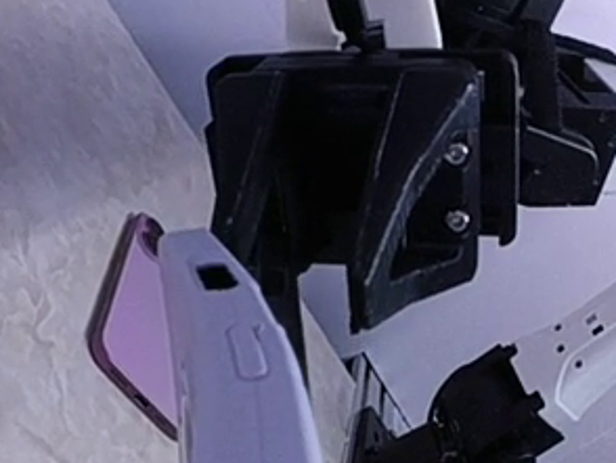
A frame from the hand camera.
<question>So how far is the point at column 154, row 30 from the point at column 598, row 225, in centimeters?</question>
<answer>About 49.5 centimetres.</answer>
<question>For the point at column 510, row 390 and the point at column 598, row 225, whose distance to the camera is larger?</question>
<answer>The point at column 598, row 225.</answer>
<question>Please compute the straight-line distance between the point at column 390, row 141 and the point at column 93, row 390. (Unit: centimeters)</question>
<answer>Roughly 18.8 centimetres in a straight line.</answer>
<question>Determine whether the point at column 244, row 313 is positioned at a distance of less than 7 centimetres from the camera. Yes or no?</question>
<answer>No</answer>
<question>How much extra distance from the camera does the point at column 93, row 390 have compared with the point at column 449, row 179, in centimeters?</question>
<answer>I'd say 10.2 centimetres.</answer>
